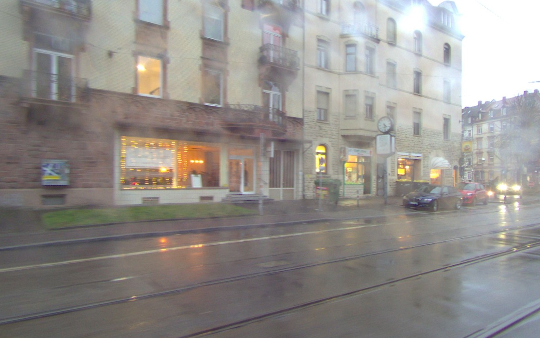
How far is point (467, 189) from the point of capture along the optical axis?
23800 mm

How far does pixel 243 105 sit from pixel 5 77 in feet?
36.3

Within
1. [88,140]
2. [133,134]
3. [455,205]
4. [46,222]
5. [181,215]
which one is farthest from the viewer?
[455,205]

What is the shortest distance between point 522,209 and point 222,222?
44351mm

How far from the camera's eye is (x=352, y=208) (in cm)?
1773

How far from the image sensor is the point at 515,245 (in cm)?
819

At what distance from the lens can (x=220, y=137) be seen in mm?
19312

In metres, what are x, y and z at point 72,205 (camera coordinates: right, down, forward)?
(-8.57, 1.51, 15.06)

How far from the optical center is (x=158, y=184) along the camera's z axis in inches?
676

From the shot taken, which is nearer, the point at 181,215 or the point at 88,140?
the point at 181,215

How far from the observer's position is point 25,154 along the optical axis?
14.0 m

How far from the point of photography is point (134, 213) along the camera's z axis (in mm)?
11818

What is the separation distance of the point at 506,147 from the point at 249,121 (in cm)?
4296

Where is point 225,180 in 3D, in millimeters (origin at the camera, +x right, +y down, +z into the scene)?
(-2533, 642, 20047)

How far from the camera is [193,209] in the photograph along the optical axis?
43.6ft

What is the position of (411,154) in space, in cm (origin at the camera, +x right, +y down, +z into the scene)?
(1222, -120, 3026)

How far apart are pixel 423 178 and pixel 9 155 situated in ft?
88.9

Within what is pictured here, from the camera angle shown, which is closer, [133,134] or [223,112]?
[133,134]

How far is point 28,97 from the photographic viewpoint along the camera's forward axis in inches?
523

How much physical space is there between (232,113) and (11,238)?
12924 millimetres

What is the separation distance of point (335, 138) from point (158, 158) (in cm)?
1267

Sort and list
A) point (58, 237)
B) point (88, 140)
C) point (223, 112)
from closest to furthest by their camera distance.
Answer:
point (58, 237), point (88, 140), point (223, 112)

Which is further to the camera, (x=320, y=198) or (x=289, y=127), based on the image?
(x=289, y=127)
